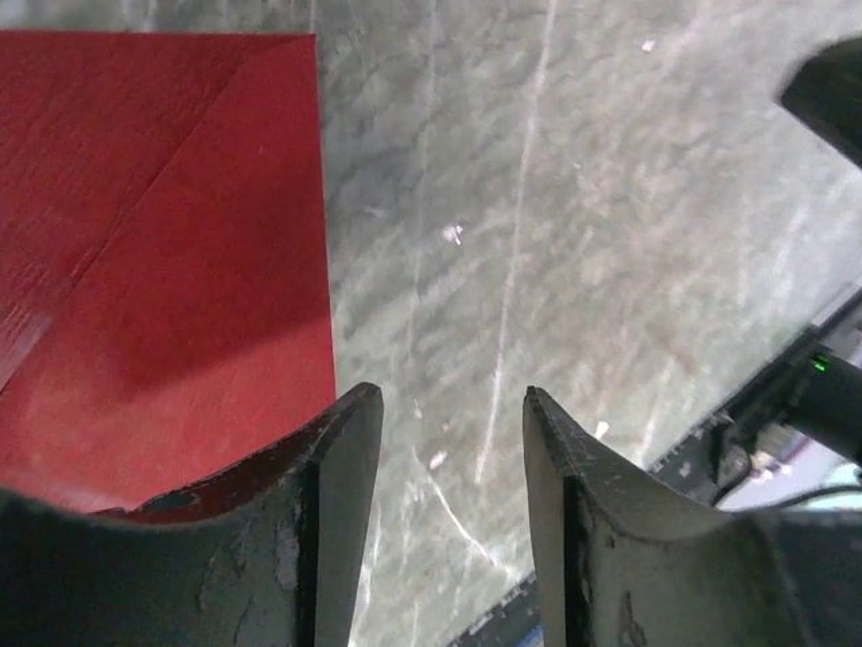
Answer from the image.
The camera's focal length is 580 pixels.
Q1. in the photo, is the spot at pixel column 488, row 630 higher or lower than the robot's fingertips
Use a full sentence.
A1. The spot at pixel column 488, row 630 is lower in the photo.

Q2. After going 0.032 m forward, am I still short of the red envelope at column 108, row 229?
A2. No.

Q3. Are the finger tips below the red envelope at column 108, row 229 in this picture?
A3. Yes.

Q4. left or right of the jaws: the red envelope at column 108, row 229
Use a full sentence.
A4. To bring the tool in line with the red envelope at column 108, row 229, nudge it left.

